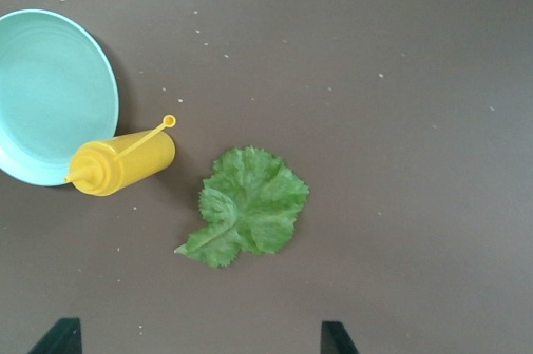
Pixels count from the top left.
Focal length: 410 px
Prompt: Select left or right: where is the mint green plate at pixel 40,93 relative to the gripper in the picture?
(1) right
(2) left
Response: 2

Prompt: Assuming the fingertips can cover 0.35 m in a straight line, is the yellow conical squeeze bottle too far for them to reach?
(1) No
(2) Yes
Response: 1

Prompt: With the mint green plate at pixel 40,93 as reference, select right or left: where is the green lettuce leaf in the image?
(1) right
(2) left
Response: 1

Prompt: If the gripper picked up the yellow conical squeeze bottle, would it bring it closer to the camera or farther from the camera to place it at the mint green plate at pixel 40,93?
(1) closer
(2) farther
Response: 2

